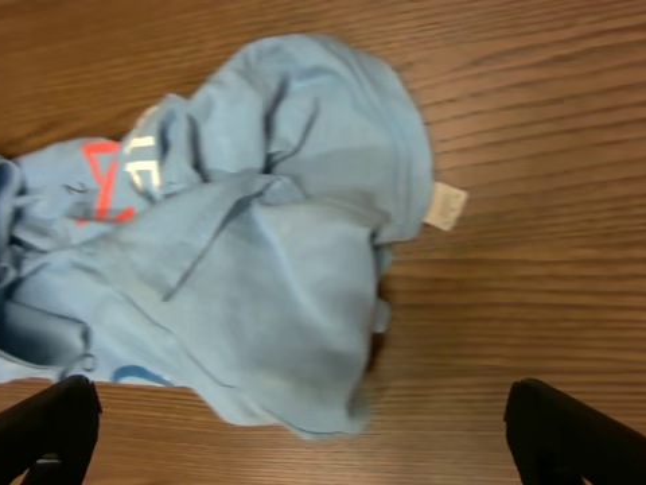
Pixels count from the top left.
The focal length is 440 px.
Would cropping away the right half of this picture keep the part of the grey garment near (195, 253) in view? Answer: yes
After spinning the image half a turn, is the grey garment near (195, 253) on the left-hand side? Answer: no
